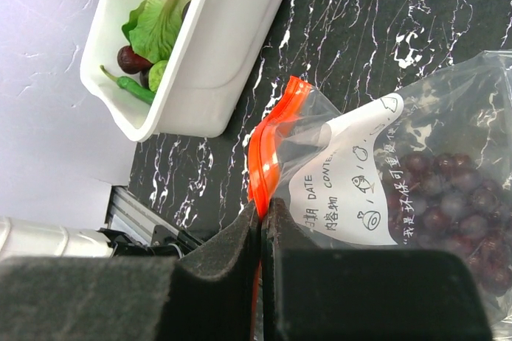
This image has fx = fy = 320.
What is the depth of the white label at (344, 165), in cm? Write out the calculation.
Actual span ≈ 6.4 cm
Edges: (341, 240), (347, 113)
Apparent span = √((347 − 341)² + (240 − 113)²) = 127 px
Distance from the camera = focal length × actual span ÷ apparent span = 320 × 6.4 ÷ 127 = 16.1 cm
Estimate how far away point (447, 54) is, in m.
0.322
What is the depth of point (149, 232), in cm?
65.6
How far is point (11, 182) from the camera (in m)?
0.617
